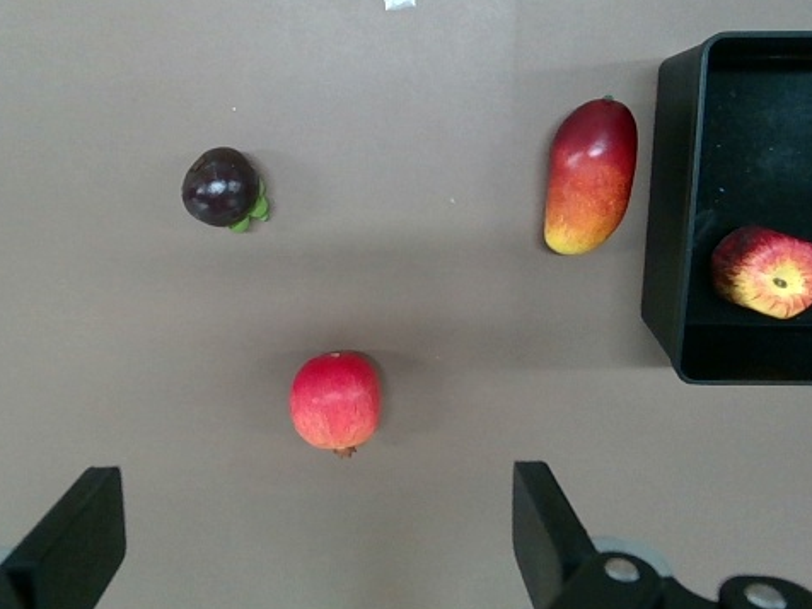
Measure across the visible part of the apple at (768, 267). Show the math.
True size ≈ 6.2 cm
Opposite edges: (754, 311), (781, 232)
Apparent size = √((781 − 754)² + (311 − 232)²) = 83 px
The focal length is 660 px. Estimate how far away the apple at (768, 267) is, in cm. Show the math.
Depth = focal length × true size ÷ apparent size = 660 × 6.2 ÷ 83 = 49.3 cm
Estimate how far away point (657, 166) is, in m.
0.522
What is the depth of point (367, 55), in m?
0.528
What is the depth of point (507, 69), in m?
0.525
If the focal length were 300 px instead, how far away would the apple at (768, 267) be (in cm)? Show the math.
Depth = focal length × true size ÷ apparent size = 300 × 6.2 ÷ 83 = 22.4 cm
